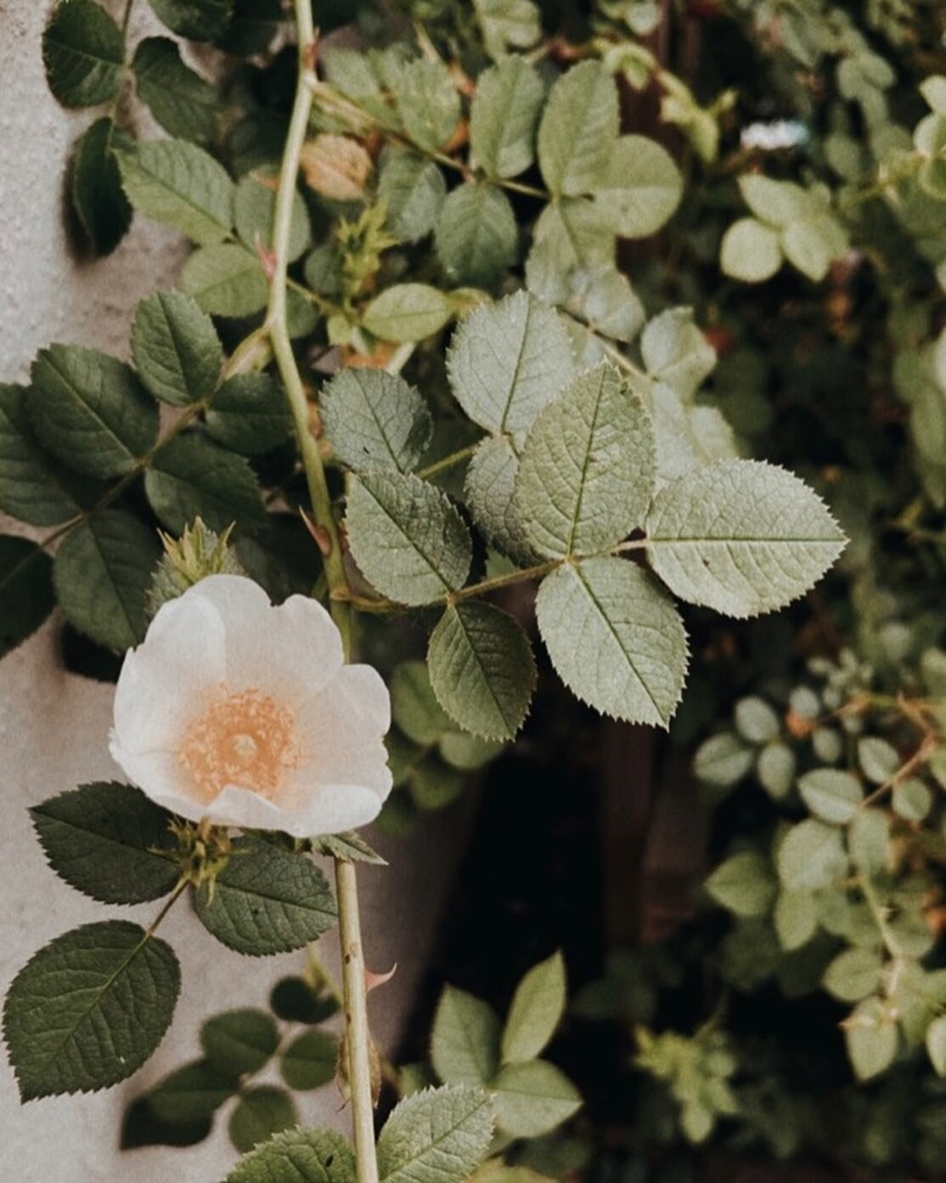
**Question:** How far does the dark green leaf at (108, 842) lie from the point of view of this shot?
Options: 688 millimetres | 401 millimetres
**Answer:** 401 millimetres

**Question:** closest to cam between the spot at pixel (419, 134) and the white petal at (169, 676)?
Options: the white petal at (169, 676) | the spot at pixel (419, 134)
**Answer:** the white petal at (169, 676)

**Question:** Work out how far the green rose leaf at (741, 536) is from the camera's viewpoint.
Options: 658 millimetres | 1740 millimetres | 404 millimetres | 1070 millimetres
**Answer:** 404 millimetres

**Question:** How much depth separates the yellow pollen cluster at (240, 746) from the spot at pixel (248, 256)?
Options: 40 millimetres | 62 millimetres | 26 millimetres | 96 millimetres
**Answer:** 96 millimetres

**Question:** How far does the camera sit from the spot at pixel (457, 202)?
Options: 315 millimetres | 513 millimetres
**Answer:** 513 millimetres

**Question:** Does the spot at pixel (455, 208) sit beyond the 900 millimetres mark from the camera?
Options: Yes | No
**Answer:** No

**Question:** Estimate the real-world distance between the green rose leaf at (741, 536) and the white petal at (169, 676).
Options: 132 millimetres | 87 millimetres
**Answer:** 132 millimetres

